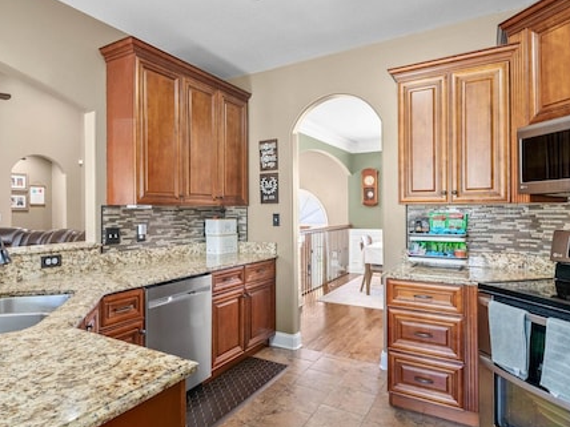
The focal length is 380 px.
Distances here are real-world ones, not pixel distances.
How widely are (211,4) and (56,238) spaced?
2782 mm

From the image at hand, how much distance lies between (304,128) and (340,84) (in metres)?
2.80

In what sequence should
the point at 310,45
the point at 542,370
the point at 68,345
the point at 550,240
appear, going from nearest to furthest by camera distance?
1. the point at 68,345
2. the point at 542,370
3. the point at 550,240
4. the point at 310,45

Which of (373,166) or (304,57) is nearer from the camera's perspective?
(304,57)

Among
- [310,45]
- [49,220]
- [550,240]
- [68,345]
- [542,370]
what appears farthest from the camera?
[49,220]

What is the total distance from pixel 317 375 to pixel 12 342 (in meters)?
2.28

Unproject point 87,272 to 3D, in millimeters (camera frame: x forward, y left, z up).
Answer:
(2507, 1347, -396)

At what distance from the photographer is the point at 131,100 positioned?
2.55 meters

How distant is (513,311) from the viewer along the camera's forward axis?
193 centimetres

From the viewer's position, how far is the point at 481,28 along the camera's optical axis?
9.09ft

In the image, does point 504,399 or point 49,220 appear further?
point 49,220

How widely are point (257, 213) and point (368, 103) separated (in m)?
1.41

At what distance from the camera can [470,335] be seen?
2268 mm

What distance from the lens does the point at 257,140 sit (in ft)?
12.0

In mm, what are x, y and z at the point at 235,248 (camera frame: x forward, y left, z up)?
(3594, 484, -327)

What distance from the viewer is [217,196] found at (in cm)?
328

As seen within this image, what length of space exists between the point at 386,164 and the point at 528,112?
3.42 ft

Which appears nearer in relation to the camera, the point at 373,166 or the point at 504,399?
the point at 504,399

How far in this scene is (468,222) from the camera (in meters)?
2.79

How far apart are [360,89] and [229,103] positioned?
1.16 m

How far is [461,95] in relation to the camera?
8.25 ft

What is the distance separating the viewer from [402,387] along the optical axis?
2.47 m

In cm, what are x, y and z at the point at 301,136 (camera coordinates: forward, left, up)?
(609, -25, 125)
